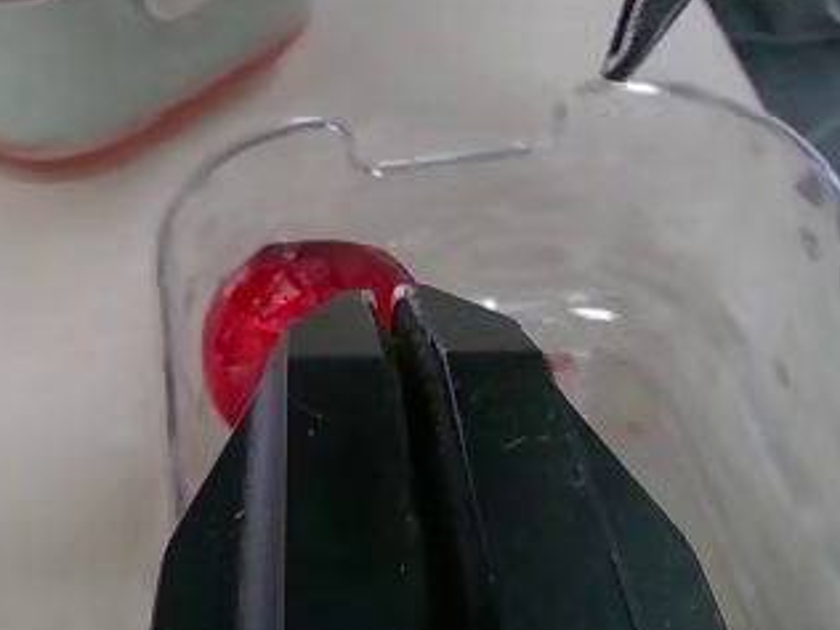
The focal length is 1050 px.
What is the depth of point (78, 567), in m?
0.243
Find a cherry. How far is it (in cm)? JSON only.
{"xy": [283, 283], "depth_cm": 13.2}
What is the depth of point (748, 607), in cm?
23.1
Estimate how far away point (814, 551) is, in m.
0.241
